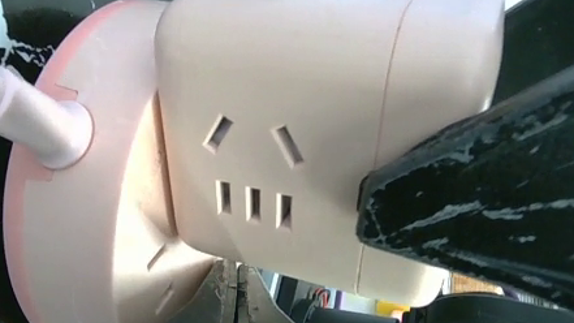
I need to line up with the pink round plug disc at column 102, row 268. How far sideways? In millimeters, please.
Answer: Roughly 27 mm to the left.
